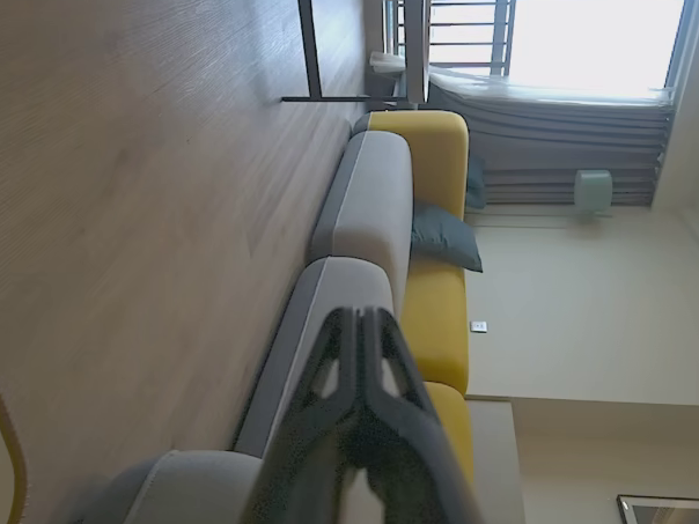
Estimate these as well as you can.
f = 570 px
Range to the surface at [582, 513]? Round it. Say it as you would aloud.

two hundred twenty-nine centimetres

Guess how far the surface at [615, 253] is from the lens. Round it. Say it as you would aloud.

three hundred thirty-nine centimetres

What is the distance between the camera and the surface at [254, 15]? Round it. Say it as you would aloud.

one hundred fifty-one centimetres

